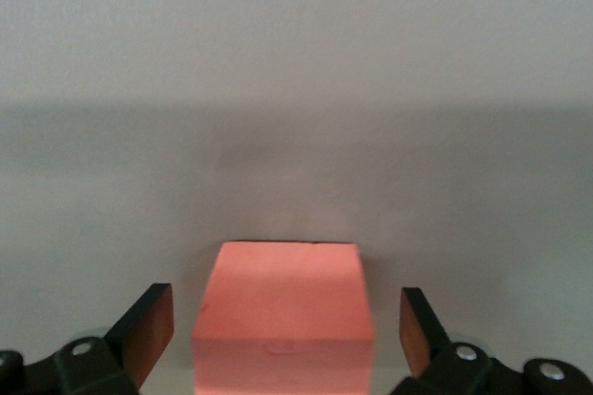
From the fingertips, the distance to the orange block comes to 2.3 cm.
